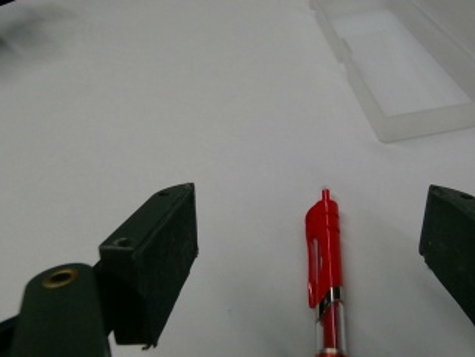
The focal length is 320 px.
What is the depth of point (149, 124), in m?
0.230
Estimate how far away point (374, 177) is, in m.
0.175
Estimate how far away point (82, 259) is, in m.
0.163
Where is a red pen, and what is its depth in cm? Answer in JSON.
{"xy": [324, 253], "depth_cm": 14.0}
